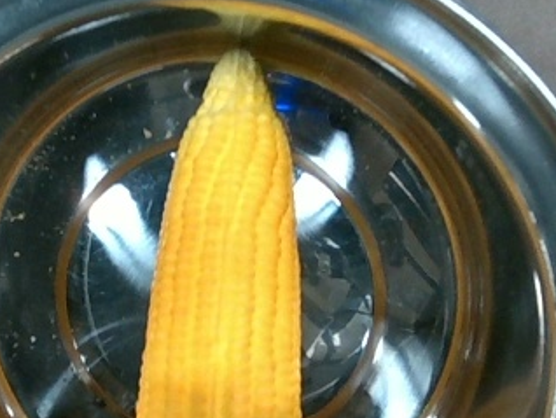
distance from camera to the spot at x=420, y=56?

167 mm.

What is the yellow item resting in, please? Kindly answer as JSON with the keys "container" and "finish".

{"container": "round metal dish", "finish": "shiny"}

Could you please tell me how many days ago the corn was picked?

I can't tell from the photo when the corn was picked.

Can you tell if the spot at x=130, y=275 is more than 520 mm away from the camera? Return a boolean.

False

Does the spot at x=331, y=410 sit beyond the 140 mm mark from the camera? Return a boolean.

True

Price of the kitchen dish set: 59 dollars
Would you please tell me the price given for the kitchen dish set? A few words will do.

59 dollars

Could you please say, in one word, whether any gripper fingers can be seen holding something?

No

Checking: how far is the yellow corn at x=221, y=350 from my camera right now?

182 mm.

